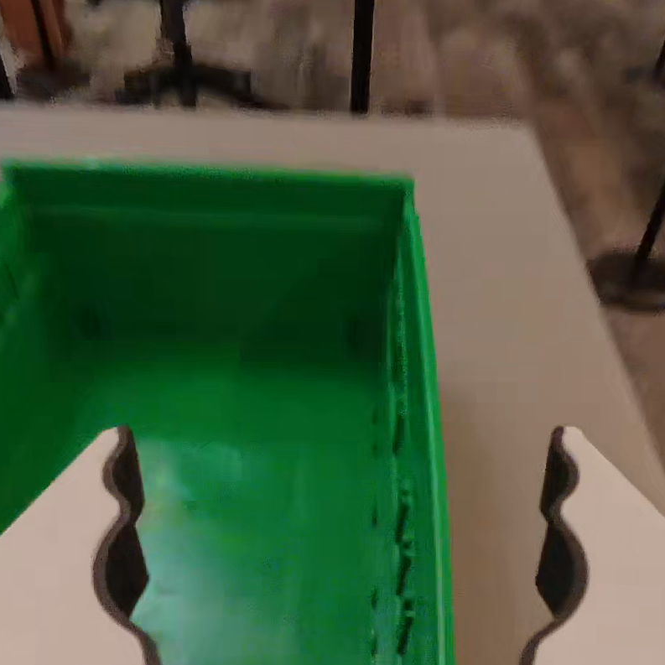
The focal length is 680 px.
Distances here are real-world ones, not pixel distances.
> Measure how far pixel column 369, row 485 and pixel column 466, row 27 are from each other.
327.0cm
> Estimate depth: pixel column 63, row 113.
69.0cm
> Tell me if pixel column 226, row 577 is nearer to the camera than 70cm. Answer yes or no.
Yes
